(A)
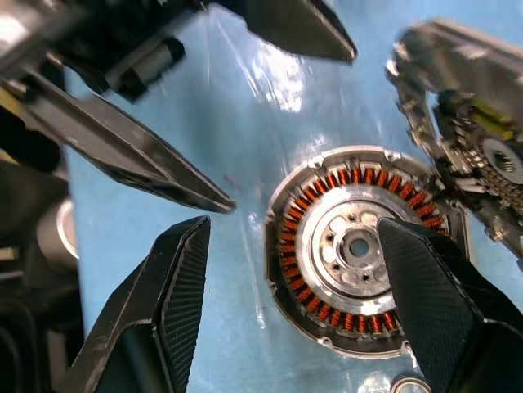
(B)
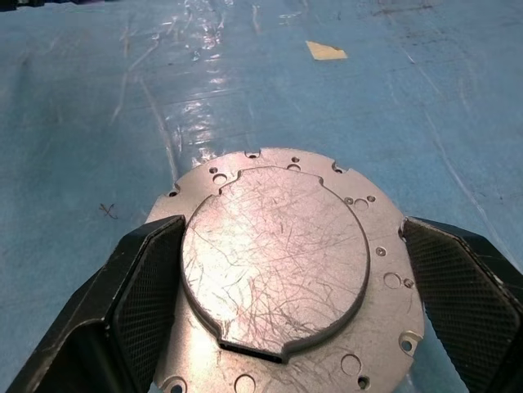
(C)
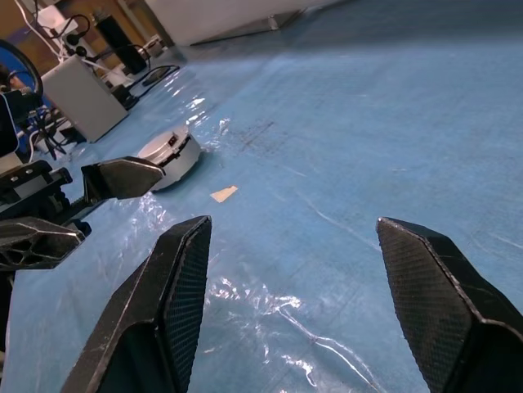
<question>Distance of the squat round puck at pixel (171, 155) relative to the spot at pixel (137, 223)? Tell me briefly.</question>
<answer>Just about 9.1 centimetres.</answer>
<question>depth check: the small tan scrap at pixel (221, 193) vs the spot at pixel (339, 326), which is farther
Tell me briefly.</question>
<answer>That's the small tan scrap at pixel (221, 193).</answer>
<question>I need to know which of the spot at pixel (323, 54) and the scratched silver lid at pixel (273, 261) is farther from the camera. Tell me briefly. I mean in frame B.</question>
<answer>It's the spot at pixel (323, 54).</answer>
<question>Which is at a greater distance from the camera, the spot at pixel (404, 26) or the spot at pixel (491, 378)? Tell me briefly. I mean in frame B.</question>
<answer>It would be the spot at pixel (404, 26).</answer>
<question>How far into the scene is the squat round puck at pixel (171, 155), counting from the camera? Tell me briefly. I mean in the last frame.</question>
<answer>Roughly 39.1 centimetres from the viewpoint.</answer>
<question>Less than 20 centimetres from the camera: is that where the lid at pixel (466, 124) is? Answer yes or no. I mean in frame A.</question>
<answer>yes</answer>
